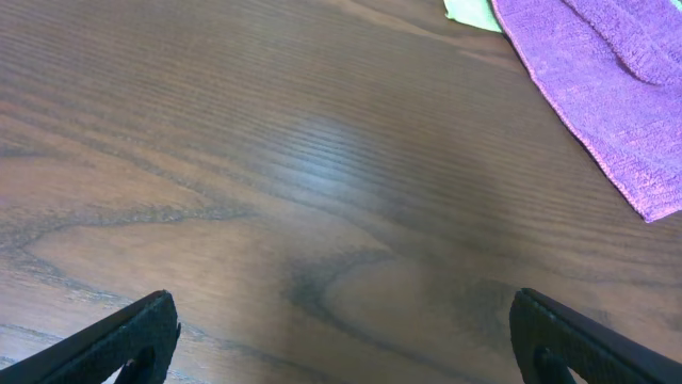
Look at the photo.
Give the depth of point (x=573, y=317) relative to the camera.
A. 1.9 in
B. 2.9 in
B. 2.9 in
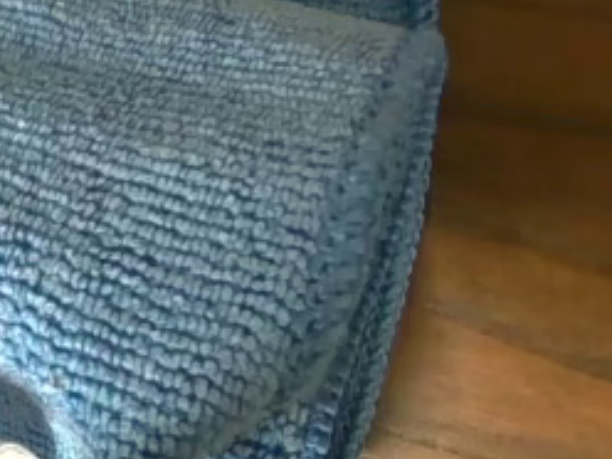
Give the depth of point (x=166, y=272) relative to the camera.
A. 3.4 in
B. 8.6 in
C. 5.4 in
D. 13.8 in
A. 3.4 in
